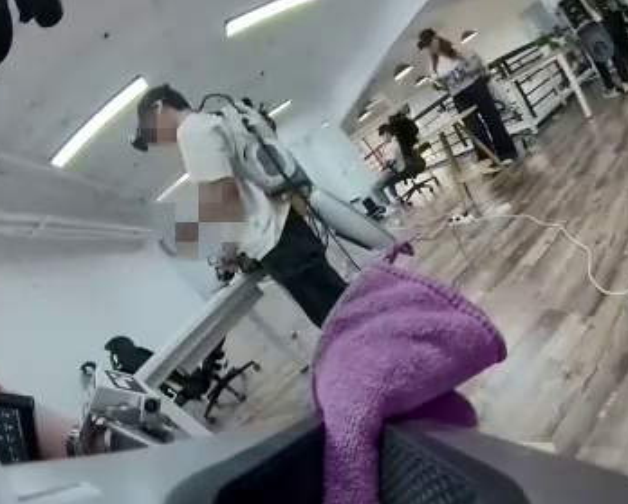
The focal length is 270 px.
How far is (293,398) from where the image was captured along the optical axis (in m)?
1.529

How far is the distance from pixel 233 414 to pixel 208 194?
1.744 metres

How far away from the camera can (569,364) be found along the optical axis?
0.552 m

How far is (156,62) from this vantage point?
3.123m

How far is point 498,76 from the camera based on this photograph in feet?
8.445

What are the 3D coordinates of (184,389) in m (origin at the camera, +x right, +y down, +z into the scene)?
(-1.026, 1.027, 1.893)

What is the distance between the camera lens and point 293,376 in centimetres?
176.7

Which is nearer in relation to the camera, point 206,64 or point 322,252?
point 322,252

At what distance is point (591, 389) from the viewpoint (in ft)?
1.457

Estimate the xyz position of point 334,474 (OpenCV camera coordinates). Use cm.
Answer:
(0.5, 8.1, 8.1)

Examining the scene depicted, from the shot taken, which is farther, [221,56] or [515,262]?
[221,56]

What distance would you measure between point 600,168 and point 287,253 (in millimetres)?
1932

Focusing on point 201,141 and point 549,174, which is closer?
point 201,141

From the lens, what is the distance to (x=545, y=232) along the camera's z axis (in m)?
1.115

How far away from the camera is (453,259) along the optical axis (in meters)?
1.581

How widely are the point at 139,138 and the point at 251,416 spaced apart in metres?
1.723

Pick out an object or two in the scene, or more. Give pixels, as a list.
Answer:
- cloth [381,387]

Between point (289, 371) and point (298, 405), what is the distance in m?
0.466
